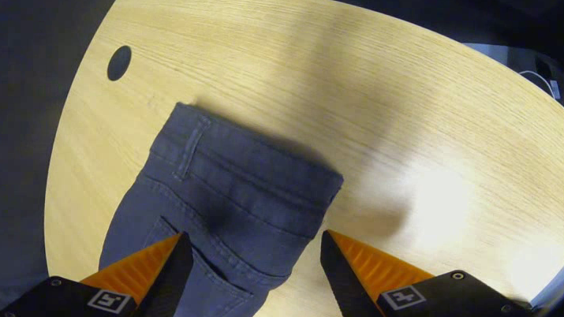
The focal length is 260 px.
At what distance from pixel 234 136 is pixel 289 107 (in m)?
0.049

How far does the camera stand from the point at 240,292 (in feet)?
0.577

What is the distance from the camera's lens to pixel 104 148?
266 mm

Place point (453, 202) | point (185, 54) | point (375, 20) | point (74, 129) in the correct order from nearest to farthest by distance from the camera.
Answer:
point (453, 202) → point (375, 20) → point (185, 54) → point (74, 129)

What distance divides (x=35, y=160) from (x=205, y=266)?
40.2 centimetres

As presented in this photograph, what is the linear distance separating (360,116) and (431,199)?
8.6cm

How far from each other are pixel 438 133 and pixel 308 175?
0.101 meters

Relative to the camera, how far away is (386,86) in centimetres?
17.0

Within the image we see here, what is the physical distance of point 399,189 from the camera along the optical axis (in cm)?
16.5

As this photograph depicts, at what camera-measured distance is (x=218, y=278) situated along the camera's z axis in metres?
0.179

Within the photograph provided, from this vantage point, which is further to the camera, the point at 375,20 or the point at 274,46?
the point at 274,46

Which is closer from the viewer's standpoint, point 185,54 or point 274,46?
point 274,46

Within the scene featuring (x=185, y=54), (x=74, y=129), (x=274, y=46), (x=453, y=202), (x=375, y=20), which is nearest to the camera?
(x=453, y=202)

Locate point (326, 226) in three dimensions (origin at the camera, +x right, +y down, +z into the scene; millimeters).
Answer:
(34, 57, 179)

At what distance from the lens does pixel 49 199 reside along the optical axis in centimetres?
33.2

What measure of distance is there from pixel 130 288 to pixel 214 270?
0.373 ft

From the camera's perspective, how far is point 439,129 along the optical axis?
156 millimetres

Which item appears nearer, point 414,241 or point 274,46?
point 414,241

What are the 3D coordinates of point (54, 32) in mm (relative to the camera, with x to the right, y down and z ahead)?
(-333, -205, 217)

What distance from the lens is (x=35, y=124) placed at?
0.880 feet

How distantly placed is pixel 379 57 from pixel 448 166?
104 mm

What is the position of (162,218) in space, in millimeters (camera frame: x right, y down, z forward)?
(-105, 64, 206)

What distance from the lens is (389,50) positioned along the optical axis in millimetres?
169
